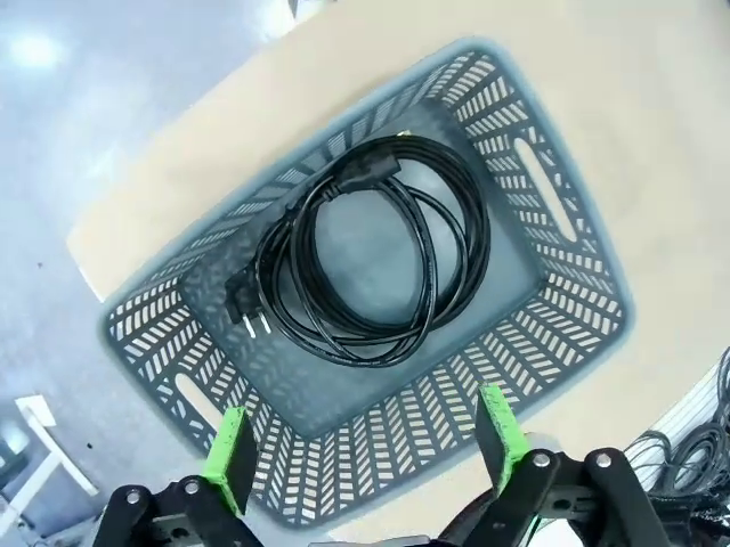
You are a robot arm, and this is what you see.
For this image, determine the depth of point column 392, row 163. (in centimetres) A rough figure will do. 30 centimetres
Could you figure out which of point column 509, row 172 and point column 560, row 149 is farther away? Point column 509, row 172
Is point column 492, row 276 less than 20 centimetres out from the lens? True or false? False
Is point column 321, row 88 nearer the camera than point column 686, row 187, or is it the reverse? Point column 321, row 88
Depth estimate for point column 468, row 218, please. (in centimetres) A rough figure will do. 33 centimetres
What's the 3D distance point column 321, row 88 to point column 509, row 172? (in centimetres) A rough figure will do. 16 centimetres
